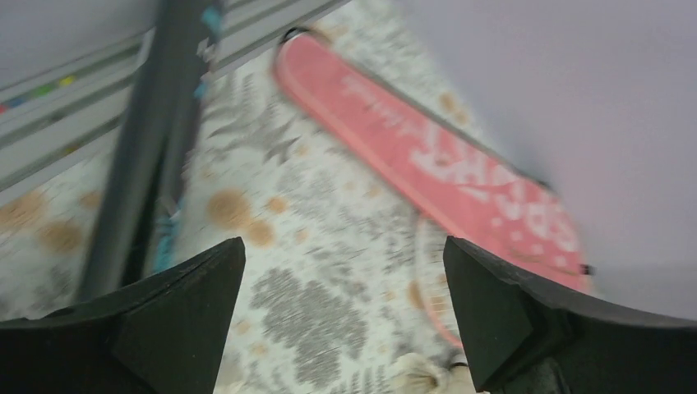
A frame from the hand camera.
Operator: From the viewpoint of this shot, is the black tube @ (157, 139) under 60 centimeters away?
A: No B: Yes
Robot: B
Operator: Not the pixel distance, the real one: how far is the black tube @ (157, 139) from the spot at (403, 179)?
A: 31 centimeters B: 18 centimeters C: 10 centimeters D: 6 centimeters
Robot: A
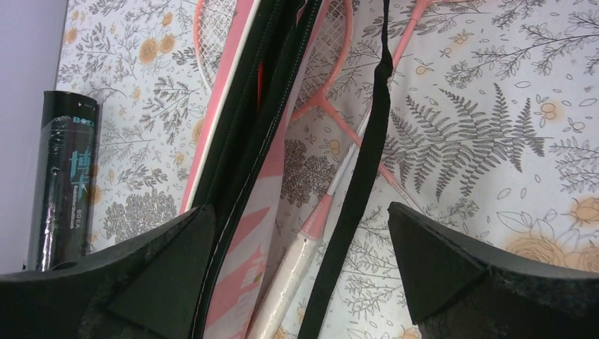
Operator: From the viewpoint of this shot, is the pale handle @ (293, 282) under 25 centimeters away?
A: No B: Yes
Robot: A
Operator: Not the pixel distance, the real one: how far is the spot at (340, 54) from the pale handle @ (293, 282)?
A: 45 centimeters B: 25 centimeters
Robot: B
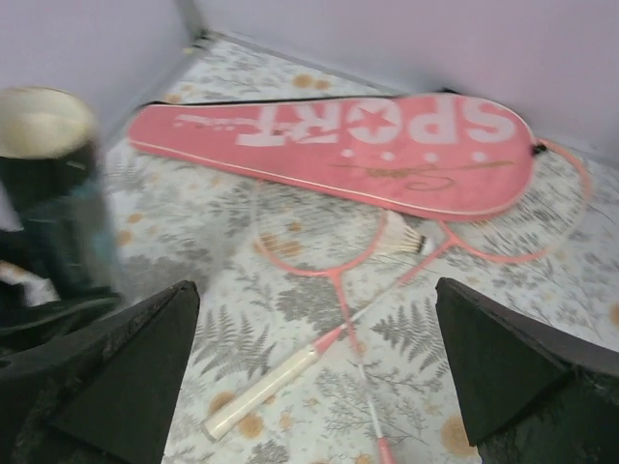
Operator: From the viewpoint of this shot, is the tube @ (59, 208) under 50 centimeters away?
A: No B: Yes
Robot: B
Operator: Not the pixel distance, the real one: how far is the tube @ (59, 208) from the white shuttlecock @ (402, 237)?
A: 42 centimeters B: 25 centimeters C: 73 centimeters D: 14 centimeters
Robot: A
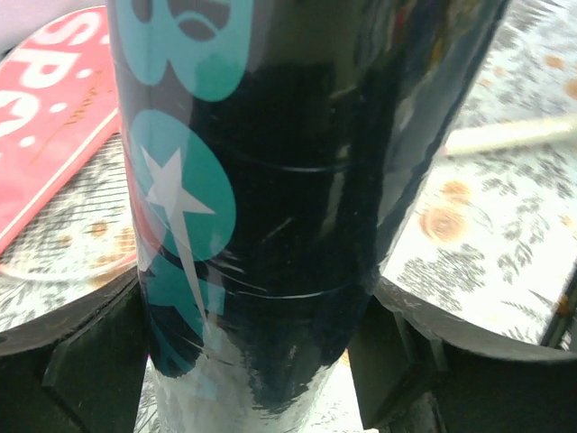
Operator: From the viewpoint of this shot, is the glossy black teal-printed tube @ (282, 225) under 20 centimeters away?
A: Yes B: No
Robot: A
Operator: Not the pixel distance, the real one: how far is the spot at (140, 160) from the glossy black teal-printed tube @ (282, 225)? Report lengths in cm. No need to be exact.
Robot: 3 centimeters.
